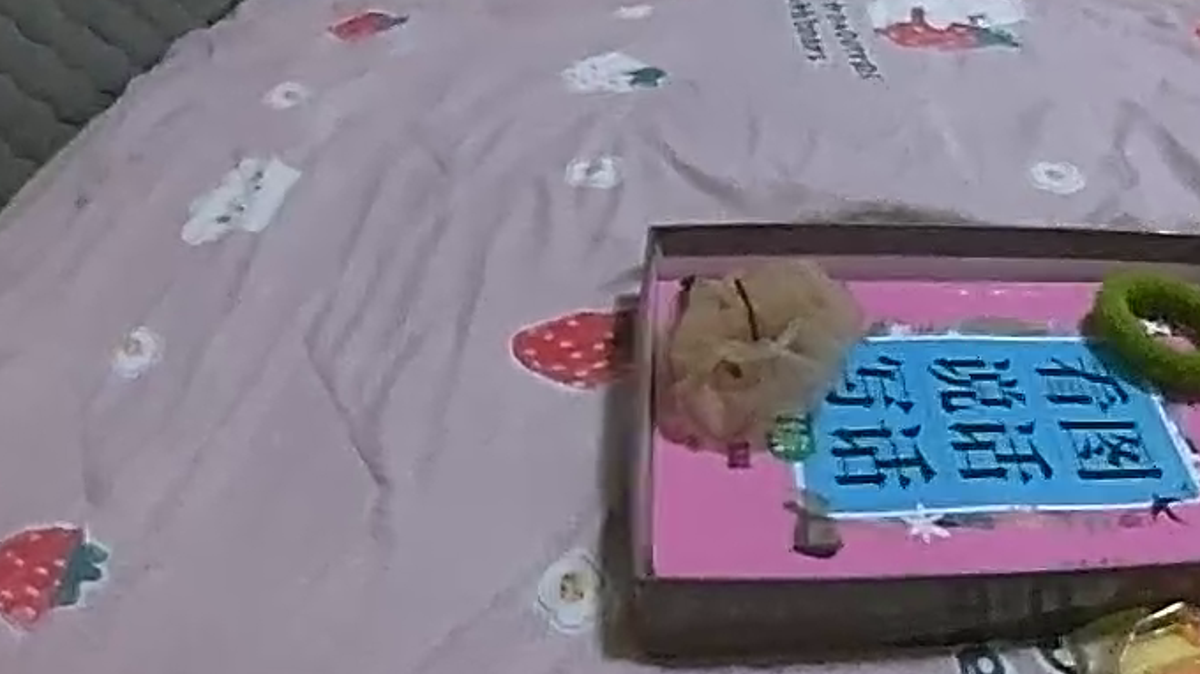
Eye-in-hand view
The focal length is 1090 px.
Q1. Would the brown fuzzy scrunchie located at (752, 344) be narrow enough for fingers opened to 170 millimeters?
A) No
B) Yes
A1. B

Q2. To place the green scrunchie located at (1169, 327) at the brown fuzzy scrunchie located at (752, 344), which direction across the image would it travel, left or right?
A) left
B) right
A2. A

